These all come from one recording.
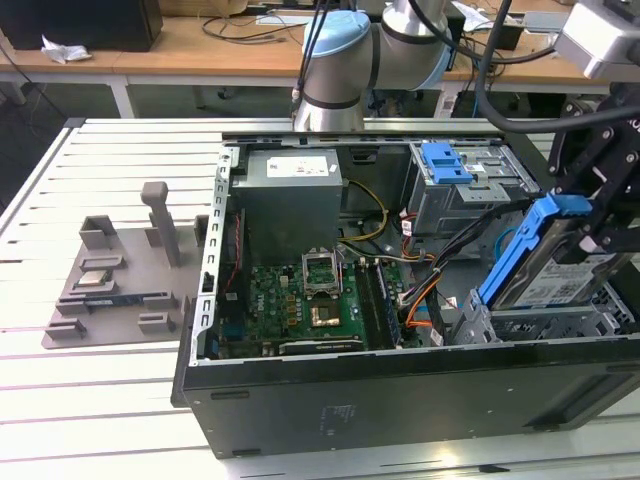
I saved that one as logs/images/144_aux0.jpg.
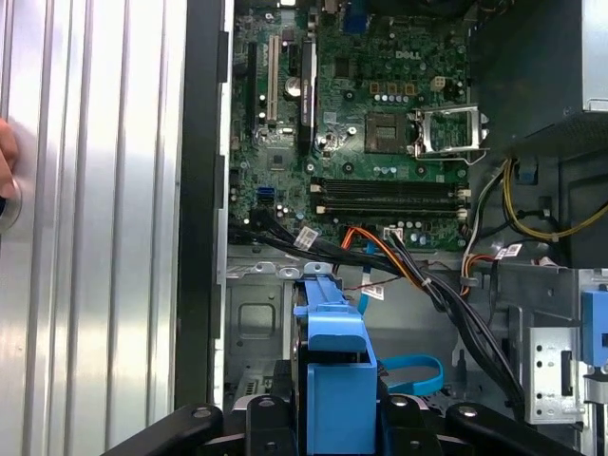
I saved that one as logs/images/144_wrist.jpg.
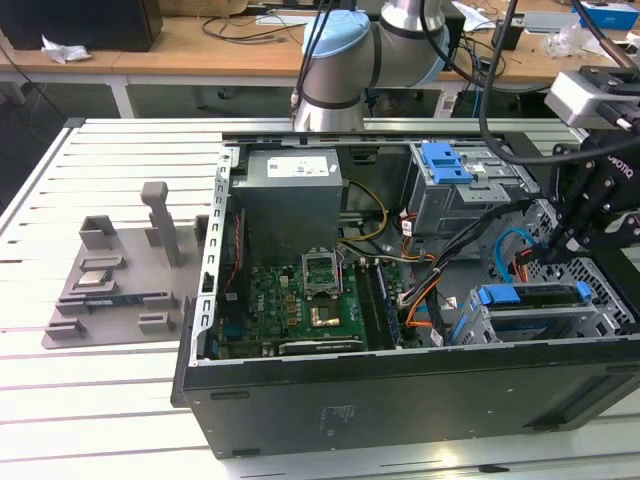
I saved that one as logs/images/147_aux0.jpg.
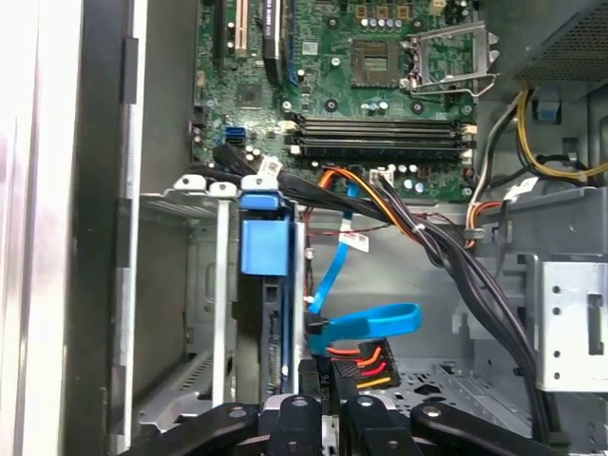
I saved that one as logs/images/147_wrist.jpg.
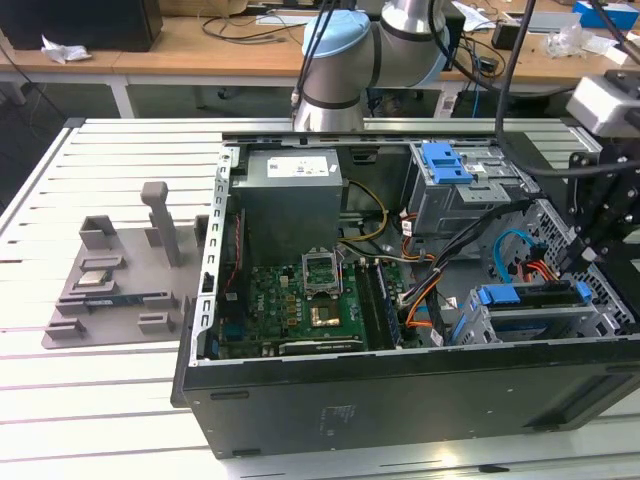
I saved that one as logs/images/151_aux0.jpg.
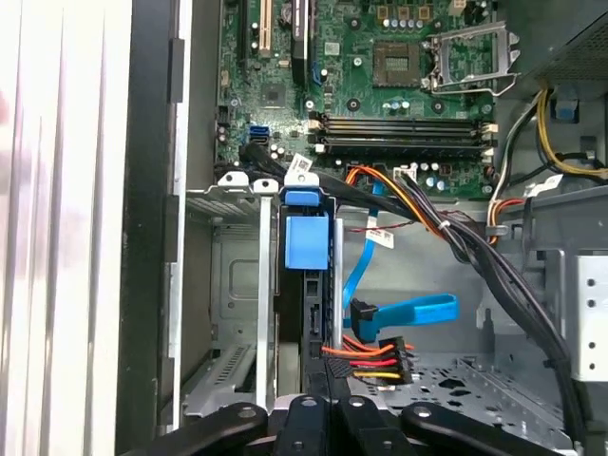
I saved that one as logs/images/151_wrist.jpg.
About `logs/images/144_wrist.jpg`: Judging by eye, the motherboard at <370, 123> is 0.38 m from the camera.
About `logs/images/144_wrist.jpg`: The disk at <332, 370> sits 0.12 m from the camera.
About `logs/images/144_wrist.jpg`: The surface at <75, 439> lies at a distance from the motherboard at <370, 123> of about 0.44 m.
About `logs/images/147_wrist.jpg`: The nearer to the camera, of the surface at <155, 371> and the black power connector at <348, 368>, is the black power connector at <348, 368>.
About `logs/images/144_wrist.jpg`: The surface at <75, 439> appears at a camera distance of 0.37 m.
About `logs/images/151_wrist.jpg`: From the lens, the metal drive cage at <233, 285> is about 0.34 m away.
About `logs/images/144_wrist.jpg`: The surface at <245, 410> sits 0.11 m from the camera.
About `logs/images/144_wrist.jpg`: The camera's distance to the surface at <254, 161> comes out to 0.38 m.
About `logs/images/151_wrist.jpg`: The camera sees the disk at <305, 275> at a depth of 0.19 m.
